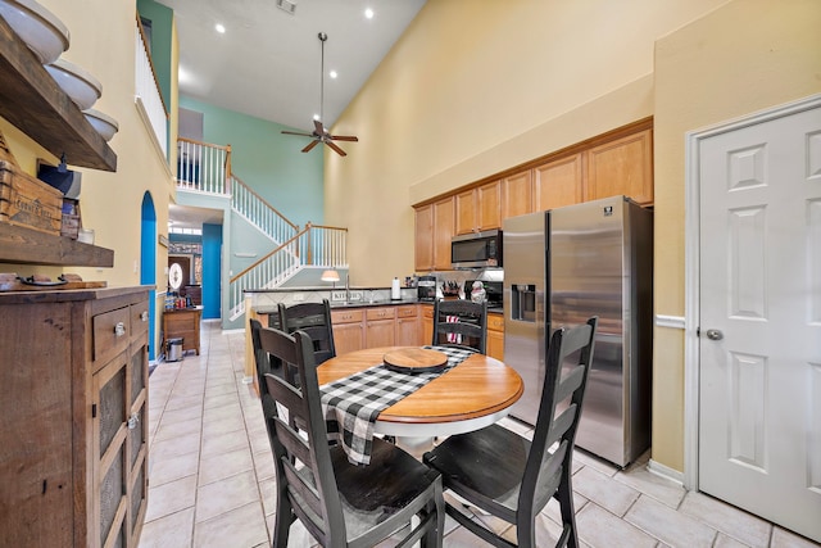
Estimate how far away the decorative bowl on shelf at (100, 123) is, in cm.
147.7
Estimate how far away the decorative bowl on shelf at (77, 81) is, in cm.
120.4
